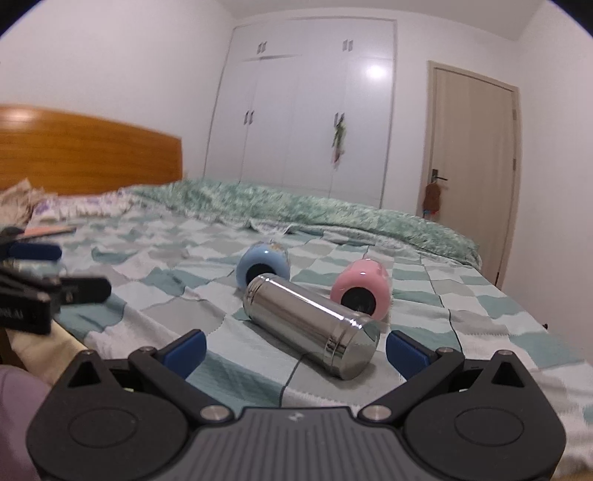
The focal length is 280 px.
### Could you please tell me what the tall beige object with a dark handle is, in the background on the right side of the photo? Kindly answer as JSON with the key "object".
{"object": "door"}

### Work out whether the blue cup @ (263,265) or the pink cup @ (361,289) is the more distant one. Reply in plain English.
Seen from the camera, of the blue cup @ (263,265) and the pink cup @ (361,289) the further one is the blue cup.

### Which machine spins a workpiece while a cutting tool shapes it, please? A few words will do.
A lathe

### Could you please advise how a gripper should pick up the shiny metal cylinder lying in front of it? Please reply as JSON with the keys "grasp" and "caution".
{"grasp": "close the fingers across its rounded sides near the middle", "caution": "the smooth surface may slip or roll, so grip firmly and lift slowly"}

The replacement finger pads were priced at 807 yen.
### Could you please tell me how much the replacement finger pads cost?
807 yen

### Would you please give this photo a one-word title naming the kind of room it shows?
Bedroom

